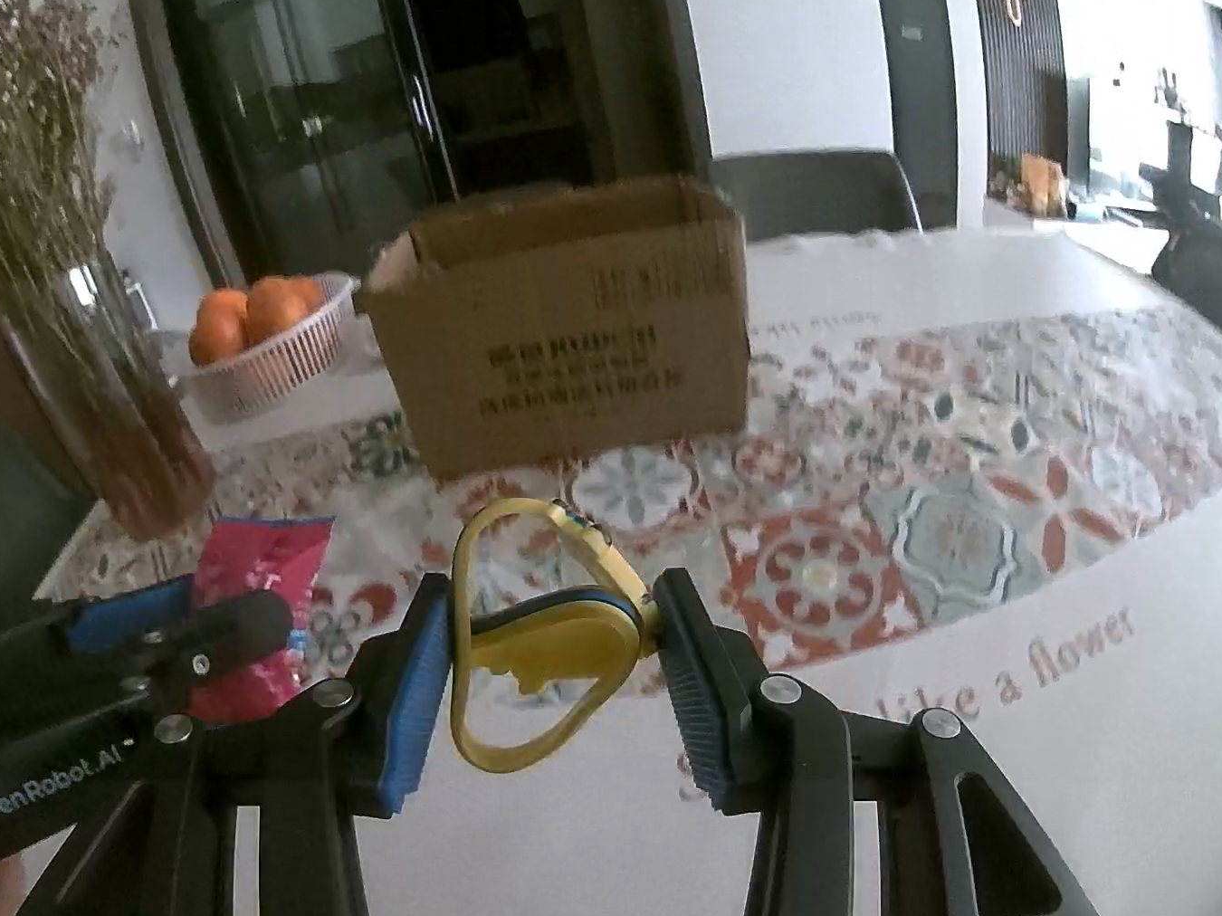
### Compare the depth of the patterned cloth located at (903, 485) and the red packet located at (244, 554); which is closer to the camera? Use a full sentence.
Looking at the patterned cloth located at (903, 485) and the red packet located at (244, 554), what sits nearer the lens is the red packet.

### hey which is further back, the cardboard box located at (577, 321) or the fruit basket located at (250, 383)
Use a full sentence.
In terms of distance to the camera, between the cardboard box located at (577, 321) and the fruit basket located at (250, 383) the larger belongs to the fruit basket.

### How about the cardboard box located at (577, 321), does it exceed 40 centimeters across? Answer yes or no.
No

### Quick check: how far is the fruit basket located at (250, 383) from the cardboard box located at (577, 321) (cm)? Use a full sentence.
The real-world distance between the fruit basket located at (250, 383) and the cardboard box located at (577, 321) is approximately 40.5 centimeters.

